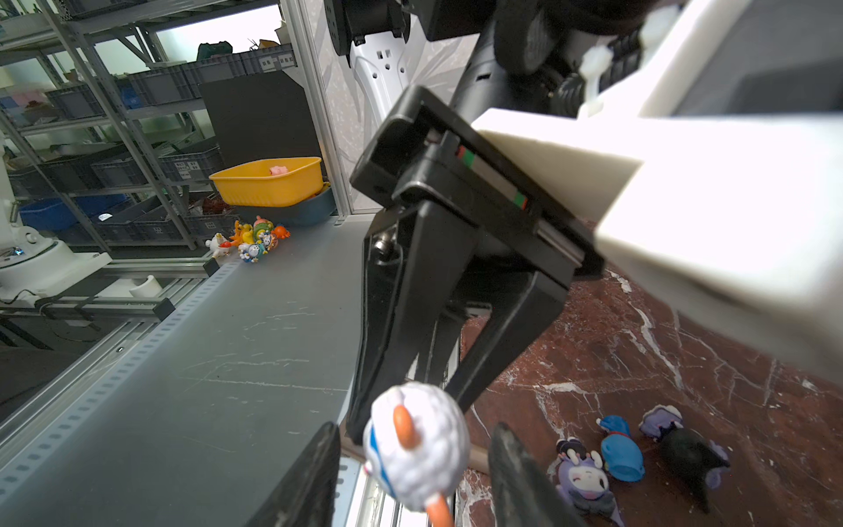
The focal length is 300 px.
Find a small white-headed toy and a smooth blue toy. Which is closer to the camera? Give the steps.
Small white-headed toy: at (417, 445), depth ≈ 7.3 cm
Smooth blue toy: at (619, 449), depth ≈ 25.1 cm
Compare the depths: 7.3 < 25.1
Answer: small white-headed toy
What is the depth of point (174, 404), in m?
0.374
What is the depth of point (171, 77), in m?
1.830
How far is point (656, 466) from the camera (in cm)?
26.0
